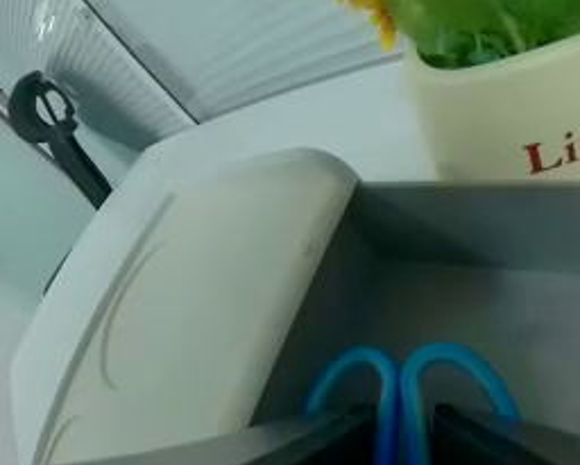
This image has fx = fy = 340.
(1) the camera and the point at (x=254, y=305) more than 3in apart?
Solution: Yes
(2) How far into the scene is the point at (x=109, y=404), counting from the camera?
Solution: 13.7cm
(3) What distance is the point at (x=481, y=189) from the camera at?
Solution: 9.3cm
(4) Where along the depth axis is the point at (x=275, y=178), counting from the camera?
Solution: 14.1cm
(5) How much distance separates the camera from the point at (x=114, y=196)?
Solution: 76.6cm
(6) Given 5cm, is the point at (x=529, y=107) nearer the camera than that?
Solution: No
